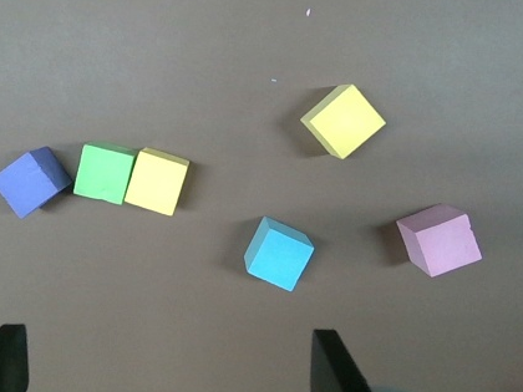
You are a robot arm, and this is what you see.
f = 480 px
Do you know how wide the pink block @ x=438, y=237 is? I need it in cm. 7.6 centimetres
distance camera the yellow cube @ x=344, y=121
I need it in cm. 54.8 centimetres
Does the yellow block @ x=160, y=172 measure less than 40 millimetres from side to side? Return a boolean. false
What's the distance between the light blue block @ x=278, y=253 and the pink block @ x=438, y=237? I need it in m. 0.190 metres
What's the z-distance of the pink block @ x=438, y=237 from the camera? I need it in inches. 22.3 inches
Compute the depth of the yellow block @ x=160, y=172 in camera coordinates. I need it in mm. 565 millimetres
